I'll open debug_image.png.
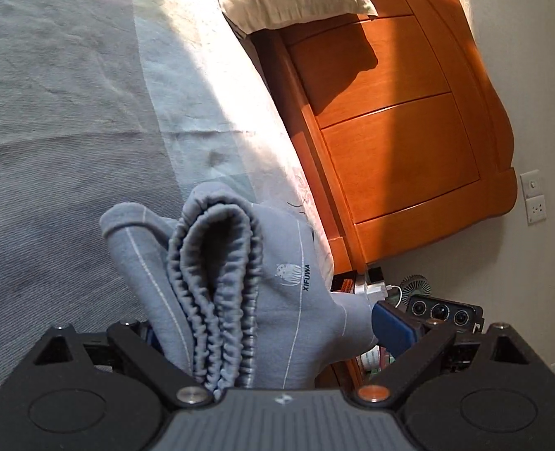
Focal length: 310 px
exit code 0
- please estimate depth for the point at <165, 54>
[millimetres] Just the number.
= 351
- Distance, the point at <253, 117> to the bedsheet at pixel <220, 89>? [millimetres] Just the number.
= 109
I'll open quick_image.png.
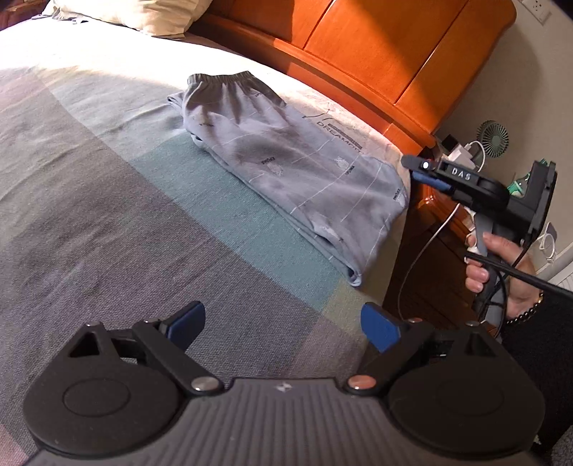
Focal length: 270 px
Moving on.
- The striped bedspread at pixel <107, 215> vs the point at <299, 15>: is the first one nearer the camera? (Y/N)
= Y
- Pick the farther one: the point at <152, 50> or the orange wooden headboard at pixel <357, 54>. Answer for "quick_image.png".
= orange wooden headboard at pixel <357, 54>
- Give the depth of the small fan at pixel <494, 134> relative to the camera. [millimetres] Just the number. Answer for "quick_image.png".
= 481
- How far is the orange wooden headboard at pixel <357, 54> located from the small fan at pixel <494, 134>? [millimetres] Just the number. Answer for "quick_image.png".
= 399
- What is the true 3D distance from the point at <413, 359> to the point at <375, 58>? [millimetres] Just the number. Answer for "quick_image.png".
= 628
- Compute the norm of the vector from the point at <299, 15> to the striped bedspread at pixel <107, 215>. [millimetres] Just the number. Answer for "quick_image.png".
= 633
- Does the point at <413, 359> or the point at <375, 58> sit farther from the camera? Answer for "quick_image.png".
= point at <375, 58>
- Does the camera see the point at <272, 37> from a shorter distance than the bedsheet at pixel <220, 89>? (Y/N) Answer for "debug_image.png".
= N
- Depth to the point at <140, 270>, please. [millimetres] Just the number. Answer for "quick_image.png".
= 185
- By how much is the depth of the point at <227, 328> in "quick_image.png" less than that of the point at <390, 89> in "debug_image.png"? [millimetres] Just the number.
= 522
